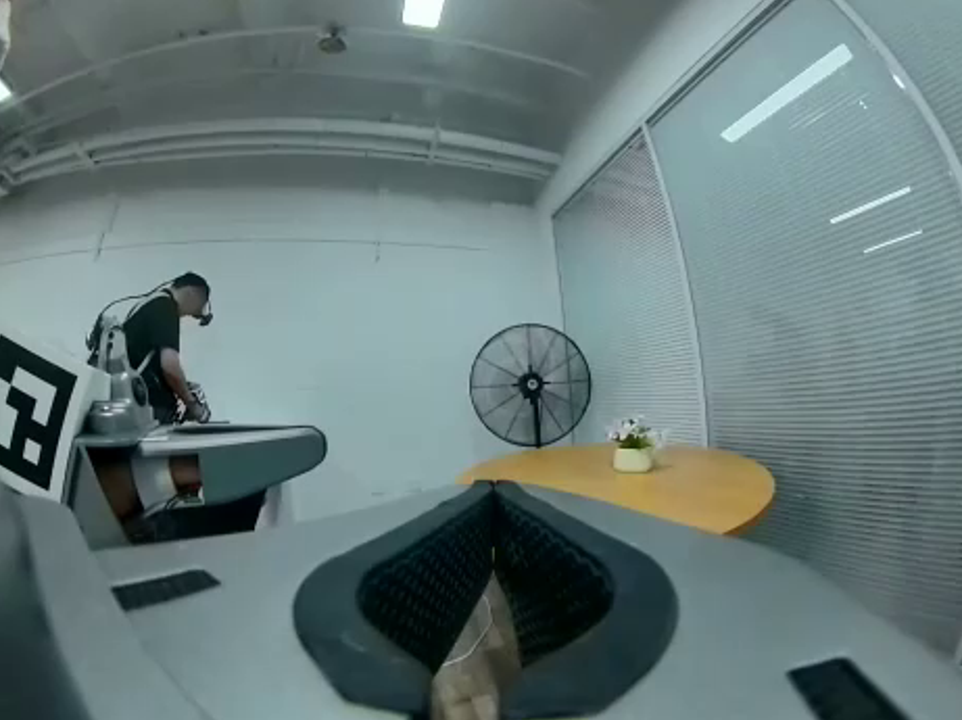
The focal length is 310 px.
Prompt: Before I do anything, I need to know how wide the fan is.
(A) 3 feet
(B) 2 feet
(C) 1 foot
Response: (A) 3 feet

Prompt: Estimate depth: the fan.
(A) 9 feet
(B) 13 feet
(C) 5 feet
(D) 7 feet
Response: (D) 7 feet

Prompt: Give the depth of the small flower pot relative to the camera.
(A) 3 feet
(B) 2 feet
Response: (A) 3 feet

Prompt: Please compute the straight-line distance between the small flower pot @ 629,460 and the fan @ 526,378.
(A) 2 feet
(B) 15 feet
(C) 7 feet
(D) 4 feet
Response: (D) 4 feet

